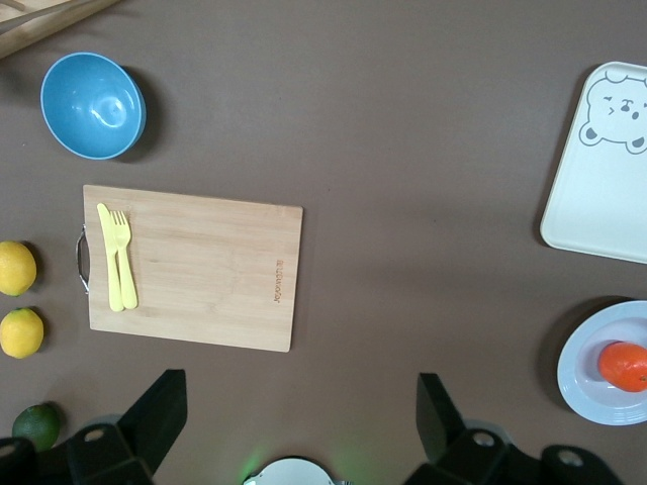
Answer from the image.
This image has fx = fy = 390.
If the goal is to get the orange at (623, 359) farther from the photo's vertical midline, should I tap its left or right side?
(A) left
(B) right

A

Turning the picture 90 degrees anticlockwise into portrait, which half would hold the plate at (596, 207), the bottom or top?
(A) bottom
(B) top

B

